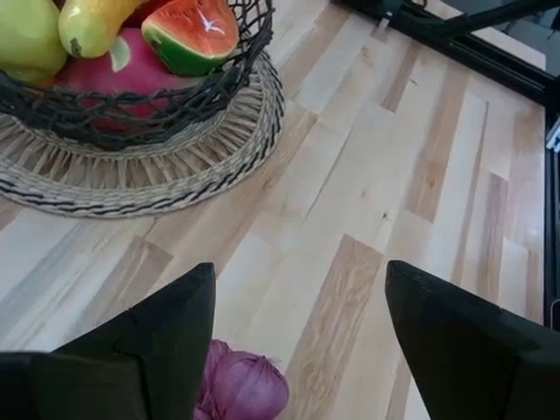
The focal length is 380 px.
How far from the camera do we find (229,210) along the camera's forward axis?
0.373m

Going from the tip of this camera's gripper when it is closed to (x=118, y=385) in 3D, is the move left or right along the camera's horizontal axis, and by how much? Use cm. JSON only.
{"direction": "left", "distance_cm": 2.9}

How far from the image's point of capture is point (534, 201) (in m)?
0.513

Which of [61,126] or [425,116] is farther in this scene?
[425,116]

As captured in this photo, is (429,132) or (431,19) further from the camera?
(431,19)

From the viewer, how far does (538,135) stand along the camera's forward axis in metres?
0.603

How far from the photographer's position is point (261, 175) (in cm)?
40.8

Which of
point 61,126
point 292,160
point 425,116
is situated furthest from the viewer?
point 425,116

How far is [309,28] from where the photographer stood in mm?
588

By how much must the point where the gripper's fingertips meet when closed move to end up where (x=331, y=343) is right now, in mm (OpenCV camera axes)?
(39, 96, 220)

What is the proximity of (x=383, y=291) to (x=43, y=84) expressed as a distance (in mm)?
346

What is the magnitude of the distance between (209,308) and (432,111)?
547mm

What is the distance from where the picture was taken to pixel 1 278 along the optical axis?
0.283m

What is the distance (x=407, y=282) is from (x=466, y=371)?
0.025 meters

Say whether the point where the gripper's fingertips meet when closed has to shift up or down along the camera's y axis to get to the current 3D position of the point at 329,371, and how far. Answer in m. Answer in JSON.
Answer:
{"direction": "down", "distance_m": 0.115}

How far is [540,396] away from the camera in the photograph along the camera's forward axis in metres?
0.054

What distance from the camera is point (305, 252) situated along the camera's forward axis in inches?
14.61

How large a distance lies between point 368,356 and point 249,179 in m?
0.207

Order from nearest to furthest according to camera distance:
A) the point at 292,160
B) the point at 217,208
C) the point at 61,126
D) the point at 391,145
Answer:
the point at 61,126 → the point at 217,208 → the point at 292,160 → the point at 391,145

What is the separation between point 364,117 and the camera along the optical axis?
1.667 feet

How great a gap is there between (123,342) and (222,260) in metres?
0.284

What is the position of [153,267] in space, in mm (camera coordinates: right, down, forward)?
(-110, 50, 321)

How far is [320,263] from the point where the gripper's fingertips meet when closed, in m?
0.264

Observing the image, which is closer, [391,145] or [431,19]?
[391,145]

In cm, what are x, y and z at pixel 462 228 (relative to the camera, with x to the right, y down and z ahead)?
(21.3, 2.1, 44.8)

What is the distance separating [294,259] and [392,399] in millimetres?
146

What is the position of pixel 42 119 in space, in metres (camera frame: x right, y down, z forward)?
(-0.188, -0.071, 0.290)
